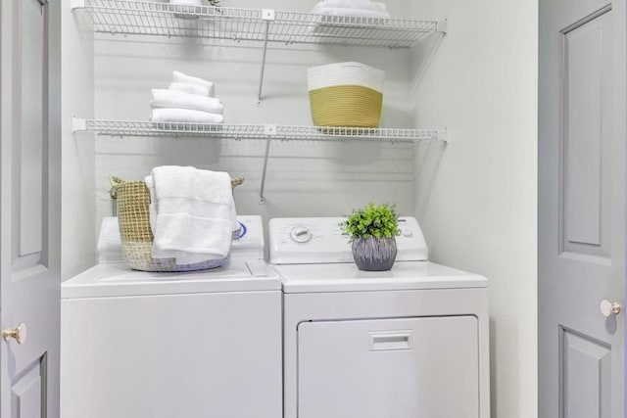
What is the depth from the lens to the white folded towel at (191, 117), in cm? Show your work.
Opposite edges: (150, 115), (223, 117)
True size parallel to the image plane ≈ 27.1 cm
Size in pixels = √((223 − 150)² + (117 − 115)²) = 73 px
Focal length ≈ 470 px
Depth = focal length × true size ÷ size in pixels = 470 × 27.1 ÷ 73 = 174.5 cm
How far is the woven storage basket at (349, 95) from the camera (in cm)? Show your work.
Opposite edges: (308, 95), (383, 95)
True size parallel to the image plane ≈ 30.5 cm
Size in pixels = 383 − 308 = 75 px
Depth = focal length × true size ÷ size in pixels = 470 × 30.5 ÷ 75 = 191.1 cm
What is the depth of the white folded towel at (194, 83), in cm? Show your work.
Opposite edges: (172, 79), (214, 89)
True size parallel to the image plane ≈ 16.5 cm
Size in pixels = √((214 − 172)² + (89 − 79)²) = 43 px
Depth = focal length × true size ÷ size in pixels = 470 × 16.5 ÷ 43 = 180.3 cm
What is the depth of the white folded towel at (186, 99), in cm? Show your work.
Opposite edges: (151, 97), (222, 105)
True size parallel to the image plane ≈ 26.8 cm
Size in pixels = √((222 − 151)² + (105 − 97)²) = 71 px
Depth = focal length × true size ÷ size in pixels = 470 × 26.8 ÷ 71 = 177.4 cm
